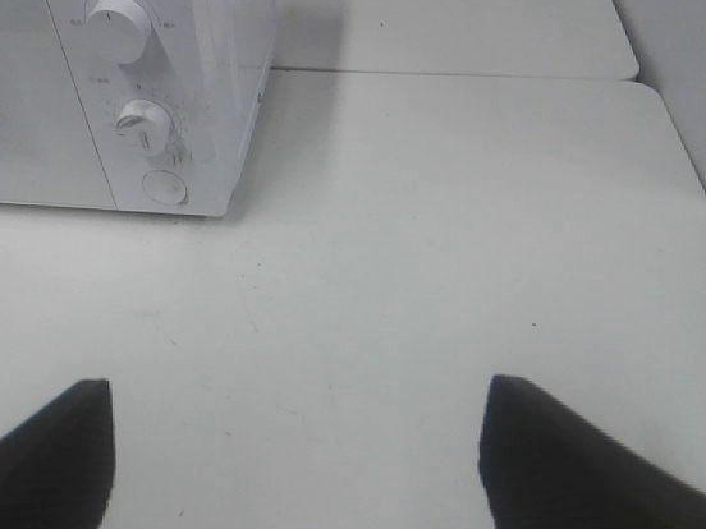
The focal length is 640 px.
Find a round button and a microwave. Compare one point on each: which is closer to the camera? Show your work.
Round button: pixel (164, 187), depth: about 50.1 cm
Microwave: pixel (73, 91), depth: about 44.2 cm
Compare the depths: 44.2 < 50.1
Closer: microwave
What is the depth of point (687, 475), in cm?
38.3
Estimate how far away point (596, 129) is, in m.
0.604
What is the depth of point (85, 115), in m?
0.458
